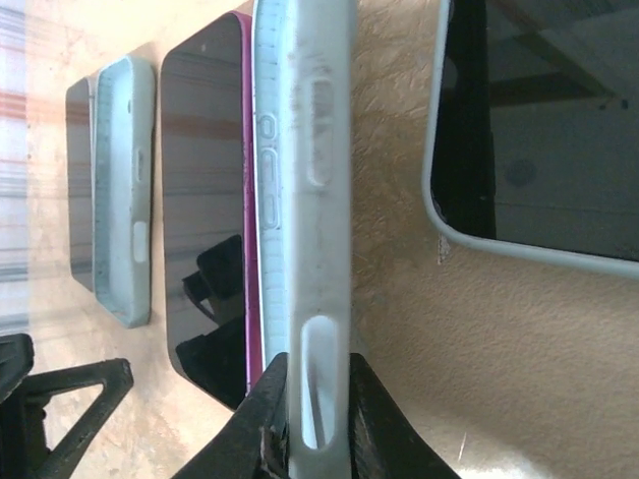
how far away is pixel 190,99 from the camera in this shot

~16.5 cm

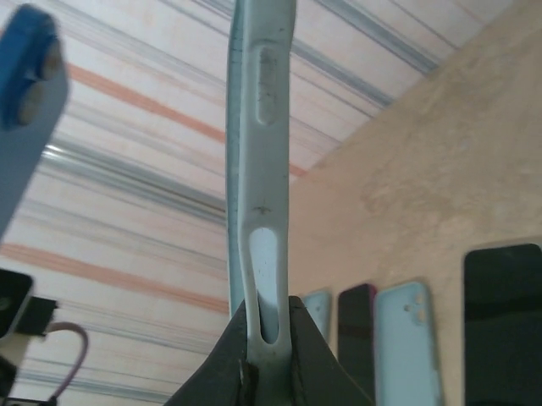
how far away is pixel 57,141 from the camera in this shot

~80.3 cm

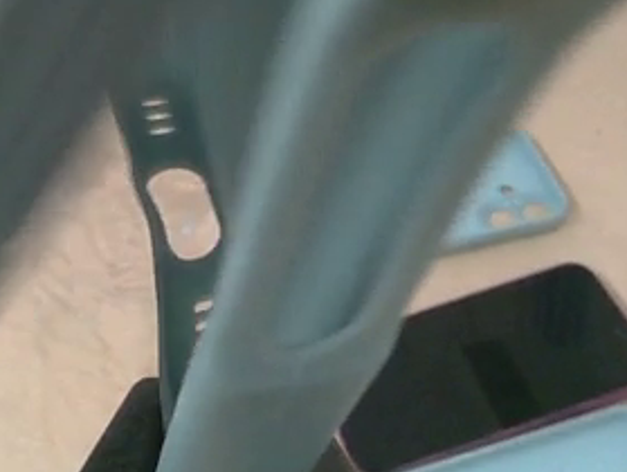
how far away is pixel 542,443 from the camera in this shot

~41.2 cm

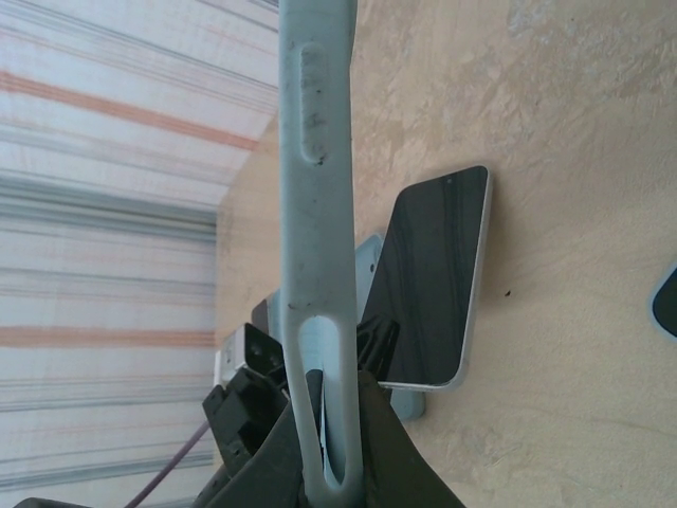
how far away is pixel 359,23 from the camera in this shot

~44.4 cm

